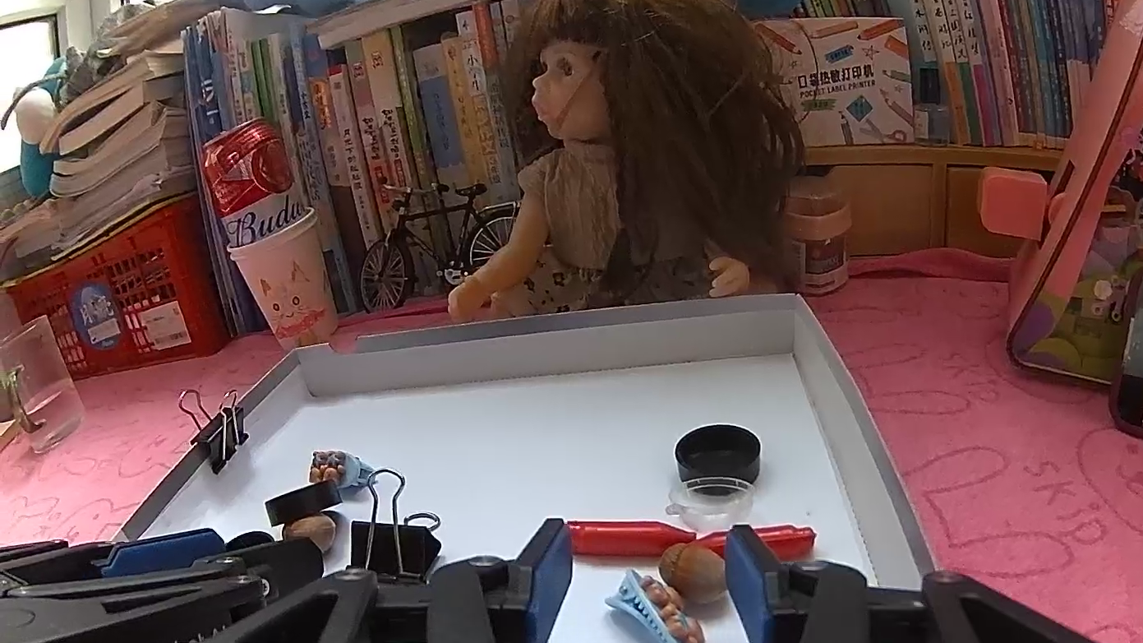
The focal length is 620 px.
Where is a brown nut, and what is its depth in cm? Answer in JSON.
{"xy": [695, 571], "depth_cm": 18.1}
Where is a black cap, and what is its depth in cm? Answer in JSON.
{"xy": [717, 452], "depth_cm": 24.1}
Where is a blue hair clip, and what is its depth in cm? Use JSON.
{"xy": [651, 618], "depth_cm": 16.8}
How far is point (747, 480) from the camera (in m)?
0.234
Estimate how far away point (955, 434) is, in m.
0.248
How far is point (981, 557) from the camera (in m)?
0.186
